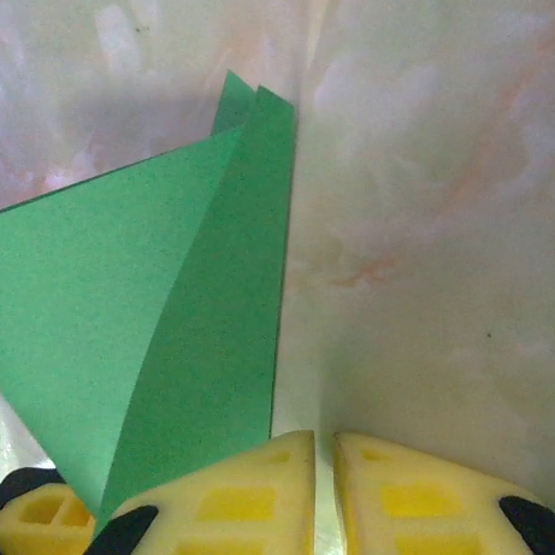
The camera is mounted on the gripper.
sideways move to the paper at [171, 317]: 1.2 inches left
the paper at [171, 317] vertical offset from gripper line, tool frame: 1.0 inches up
